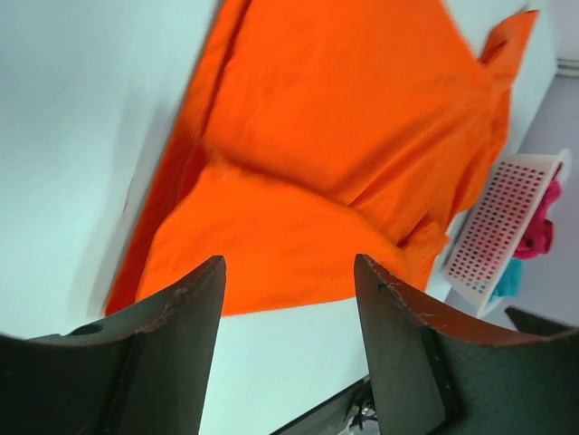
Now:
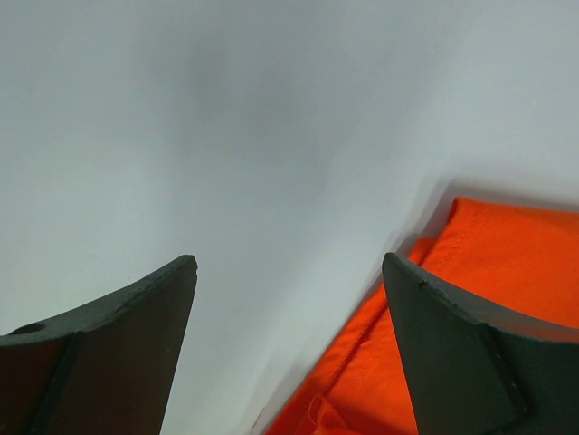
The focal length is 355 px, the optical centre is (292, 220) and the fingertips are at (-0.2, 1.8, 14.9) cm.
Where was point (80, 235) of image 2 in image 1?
out of view
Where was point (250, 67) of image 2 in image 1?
out of view
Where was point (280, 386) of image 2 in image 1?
[148, 139]
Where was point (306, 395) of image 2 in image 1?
[181, 142]
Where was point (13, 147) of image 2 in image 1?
out of view
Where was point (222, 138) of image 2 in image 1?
out of view
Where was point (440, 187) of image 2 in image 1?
out of view
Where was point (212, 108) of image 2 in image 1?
out of view
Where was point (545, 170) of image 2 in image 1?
out of view
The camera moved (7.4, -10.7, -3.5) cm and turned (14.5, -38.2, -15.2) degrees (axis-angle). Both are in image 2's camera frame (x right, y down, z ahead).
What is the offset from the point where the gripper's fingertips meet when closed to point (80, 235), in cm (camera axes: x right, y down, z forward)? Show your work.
In image 1: out of view, so can't triangulate
Depth ~ 20.3 cm
Right of the camera ~ -12.3 cm
Down from the camera ~ 0.9 cm
From the fingertips = (right, down, depth) - fingertips = (-12.3, 0.9, 20.3) - (-0.2, 1.8, 14.9) = (-12.1, -0.9, 5.4) cm
Would closing now pinch that exact spot? no
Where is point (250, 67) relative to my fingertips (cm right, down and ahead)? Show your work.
In image 1: out of view, so can't triangulate
Depth ~ 18.2 cm
Right of the camera = (x - centre x) * depth / focal length = (250 - 292) * 18.2 / 355 = -2.2 cm
Down from the camera = (y - centre y) * depth / focal length = (67 - 220) * 18.2 / 355 = -7.8 cm
From the fingertips = (right, down, depth) - fingertips = (-2.2, -7.8, 18.2) - (-0.2, 1.8, 14.9) = (-2.0, -9.6, 3.3) cm
Would closing now pinch that exact spot? no
